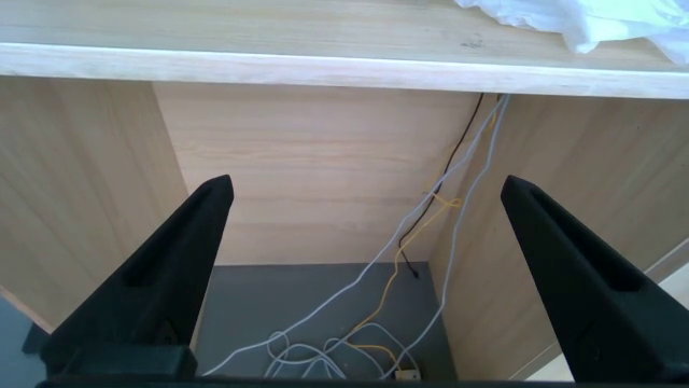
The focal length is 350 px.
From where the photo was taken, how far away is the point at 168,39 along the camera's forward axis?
0.191 meters

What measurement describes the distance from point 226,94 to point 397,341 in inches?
32.92

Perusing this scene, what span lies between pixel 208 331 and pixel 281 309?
22.0 centimetres

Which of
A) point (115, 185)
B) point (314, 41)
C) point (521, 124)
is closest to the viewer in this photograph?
point (314, 41)

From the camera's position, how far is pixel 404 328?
1.093m

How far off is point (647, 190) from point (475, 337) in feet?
1.938

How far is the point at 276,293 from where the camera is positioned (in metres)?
1.134

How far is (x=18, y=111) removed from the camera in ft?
1.352

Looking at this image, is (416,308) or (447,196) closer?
(447,196)

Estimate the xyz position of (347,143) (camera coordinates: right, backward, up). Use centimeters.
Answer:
(1.7, -86.8, 14.2)

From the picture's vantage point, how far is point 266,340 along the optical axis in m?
1.046

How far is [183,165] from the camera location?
0.882 metres

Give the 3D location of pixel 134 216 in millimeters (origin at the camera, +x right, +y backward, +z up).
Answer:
(-392, -671, -27)

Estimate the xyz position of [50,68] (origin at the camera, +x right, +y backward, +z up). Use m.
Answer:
(-0.147, -0.179, 0.068)

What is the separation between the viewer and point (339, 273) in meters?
1.190

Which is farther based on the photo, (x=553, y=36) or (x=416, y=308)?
(x=416, y=308)

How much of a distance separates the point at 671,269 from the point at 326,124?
64.9 cm

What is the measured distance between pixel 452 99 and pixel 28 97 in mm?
742

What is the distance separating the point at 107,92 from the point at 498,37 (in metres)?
0.605

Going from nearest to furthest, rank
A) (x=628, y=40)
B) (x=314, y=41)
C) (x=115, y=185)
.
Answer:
(x=314, y=41), (x=628, y=40), (x=115, y=185)

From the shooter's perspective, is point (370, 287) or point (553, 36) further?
point (370, 287)

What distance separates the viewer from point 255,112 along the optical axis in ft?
2.596

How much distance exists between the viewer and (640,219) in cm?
47.1
